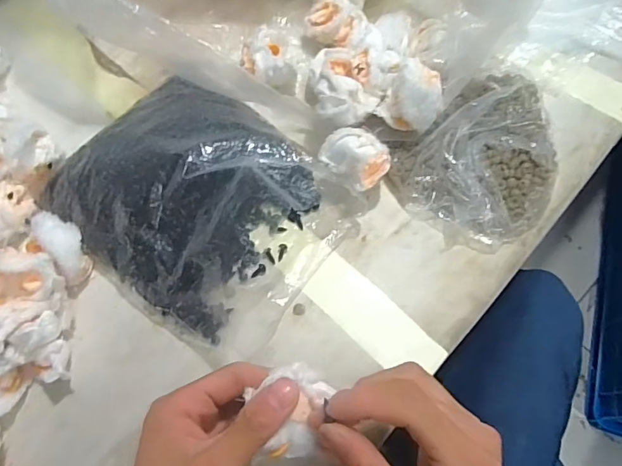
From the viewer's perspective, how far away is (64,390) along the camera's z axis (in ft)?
1.184

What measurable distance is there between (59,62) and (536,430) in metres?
0.594

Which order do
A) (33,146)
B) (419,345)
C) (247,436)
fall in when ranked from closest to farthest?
(247,436)
(419,345)
(33,146)

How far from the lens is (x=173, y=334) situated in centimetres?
37.4

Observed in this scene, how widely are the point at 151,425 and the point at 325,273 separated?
0.591 feet

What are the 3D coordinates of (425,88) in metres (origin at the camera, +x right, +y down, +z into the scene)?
(0.092, -0.117, 0.377)

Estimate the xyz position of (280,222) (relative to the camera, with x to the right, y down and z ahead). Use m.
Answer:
(-0.026, -0.009, 0.409)

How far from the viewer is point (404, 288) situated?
38.2cm

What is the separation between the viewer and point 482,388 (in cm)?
42.1

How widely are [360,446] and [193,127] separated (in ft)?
0.931

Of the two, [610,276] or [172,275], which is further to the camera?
[610,276]

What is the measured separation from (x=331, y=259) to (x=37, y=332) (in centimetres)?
22.6

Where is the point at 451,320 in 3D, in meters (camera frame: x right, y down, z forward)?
(0.111, 0.069, 0.370)

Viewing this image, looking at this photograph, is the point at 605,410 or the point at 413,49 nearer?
the point at 413,49

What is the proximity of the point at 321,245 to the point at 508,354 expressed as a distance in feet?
0.663

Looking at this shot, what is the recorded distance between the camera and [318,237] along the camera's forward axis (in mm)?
403

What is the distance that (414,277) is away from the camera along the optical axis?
386 mm

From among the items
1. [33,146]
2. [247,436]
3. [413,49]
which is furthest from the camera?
[413,49]

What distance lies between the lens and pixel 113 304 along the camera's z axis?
1.272ft

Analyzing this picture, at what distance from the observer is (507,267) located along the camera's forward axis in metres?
0.385

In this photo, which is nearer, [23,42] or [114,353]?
[114,353]

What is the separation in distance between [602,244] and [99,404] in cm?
115.3

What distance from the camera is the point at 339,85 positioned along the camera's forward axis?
390 millimetres
